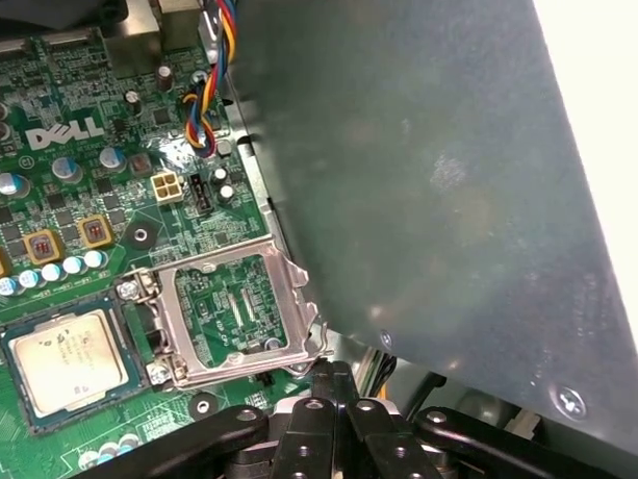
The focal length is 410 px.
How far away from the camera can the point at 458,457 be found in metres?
0.098

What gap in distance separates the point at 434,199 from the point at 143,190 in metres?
0.128

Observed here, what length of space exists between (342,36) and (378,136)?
24 millimetres

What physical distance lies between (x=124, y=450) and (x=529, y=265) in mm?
164

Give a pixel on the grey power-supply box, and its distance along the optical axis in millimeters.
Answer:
(449,177), 76 millimeters

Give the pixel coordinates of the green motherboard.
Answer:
(75, 177)

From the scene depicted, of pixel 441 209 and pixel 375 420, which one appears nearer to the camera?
pixel 441 209

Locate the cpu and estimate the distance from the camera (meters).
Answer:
(72, 354), 0.149 meters

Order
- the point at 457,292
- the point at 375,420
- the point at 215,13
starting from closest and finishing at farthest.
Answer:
the point at 457,292 < the point at 375,420 < the point at 215,13

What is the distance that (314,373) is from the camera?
0.485 ft

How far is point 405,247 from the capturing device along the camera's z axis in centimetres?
9.8

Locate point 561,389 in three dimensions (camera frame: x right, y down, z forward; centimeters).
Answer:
(4.0, 2.5, 6.7)

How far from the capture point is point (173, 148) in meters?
0.171

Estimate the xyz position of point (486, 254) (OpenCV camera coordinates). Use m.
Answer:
(0.030, 0.003, 0.073)

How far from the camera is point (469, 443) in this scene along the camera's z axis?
3.76 inches

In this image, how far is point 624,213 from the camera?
5.4 cm

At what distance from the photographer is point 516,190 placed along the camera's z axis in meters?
0.063

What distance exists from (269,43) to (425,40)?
0.258 ft

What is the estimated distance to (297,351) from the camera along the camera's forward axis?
178 mm

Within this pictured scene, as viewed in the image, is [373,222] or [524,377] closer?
[524,377]
